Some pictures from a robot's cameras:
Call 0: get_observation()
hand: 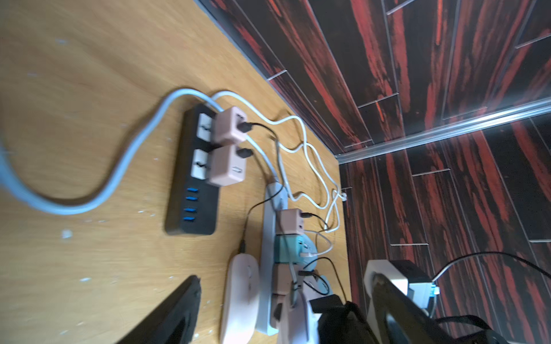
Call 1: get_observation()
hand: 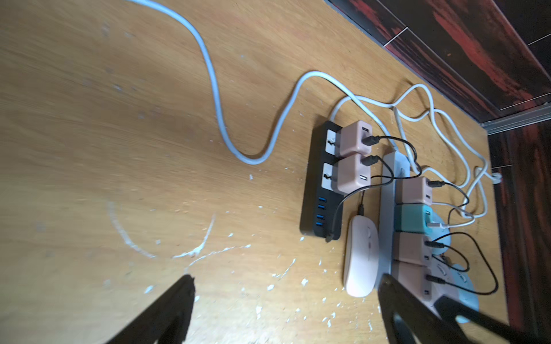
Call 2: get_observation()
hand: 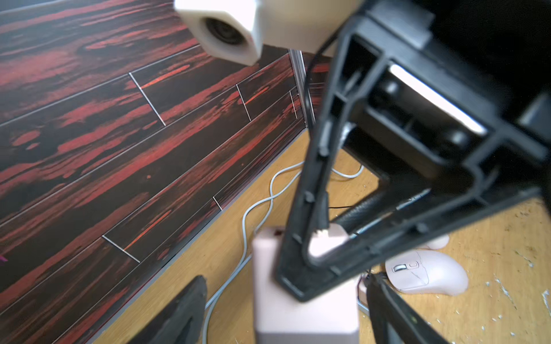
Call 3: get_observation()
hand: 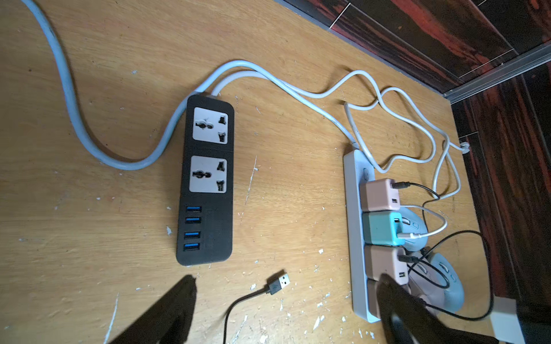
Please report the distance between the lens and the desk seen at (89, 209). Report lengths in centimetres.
Its depth is about 16.6 cm.
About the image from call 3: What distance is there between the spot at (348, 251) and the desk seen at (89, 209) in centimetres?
I'd say 30.5 cm.
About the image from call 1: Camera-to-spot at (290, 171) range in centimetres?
It's 28.1 cm away.
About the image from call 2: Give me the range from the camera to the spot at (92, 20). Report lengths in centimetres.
Around 32.6 cm.
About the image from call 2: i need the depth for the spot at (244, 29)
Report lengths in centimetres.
7.4 cm, roughly.
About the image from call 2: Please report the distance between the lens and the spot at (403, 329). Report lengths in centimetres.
About 6.5 cm.
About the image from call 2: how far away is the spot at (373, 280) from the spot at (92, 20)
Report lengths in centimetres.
52.2 cm or so.
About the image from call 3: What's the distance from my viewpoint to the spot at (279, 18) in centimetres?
It's 32.3 cm away.
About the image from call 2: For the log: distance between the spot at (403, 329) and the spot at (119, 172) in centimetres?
49.8 cm
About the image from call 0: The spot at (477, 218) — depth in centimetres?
The spot at (477, 218) sits about 58.3 cm away.
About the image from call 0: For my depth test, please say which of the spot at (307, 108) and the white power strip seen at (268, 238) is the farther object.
The spot at (307, 108) is further.
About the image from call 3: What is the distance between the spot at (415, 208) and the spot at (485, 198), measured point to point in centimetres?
I get 33.8 cm.
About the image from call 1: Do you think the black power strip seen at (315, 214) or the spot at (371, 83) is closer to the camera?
Going with the black power strip seen at (315, 214).
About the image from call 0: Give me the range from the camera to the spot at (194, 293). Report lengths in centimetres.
It's about 8.8 cm away.
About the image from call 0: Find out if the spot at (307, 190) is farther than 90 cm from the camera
No
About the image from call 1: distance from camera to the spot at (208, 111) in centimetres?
24.1 cm from the camera.
